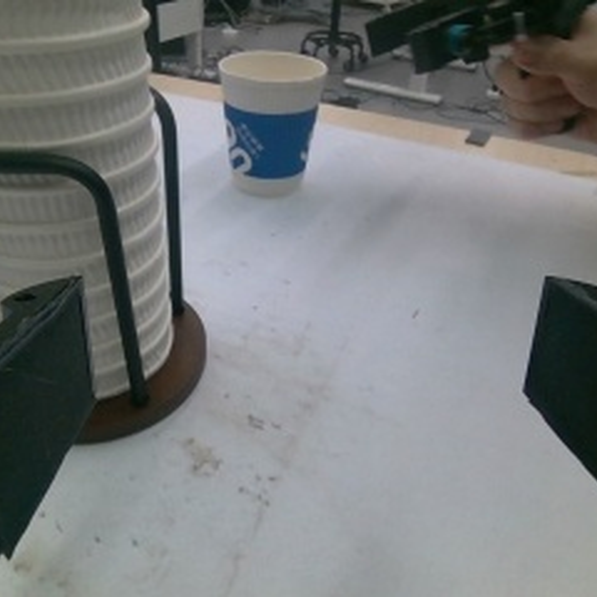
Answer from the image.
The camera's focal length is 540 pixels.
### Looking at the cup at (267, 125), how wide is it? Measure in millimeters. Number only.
61

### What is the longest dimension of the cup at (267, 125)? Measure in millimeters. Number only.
110

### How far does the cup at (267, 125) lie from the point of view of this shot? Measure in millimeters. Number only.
382

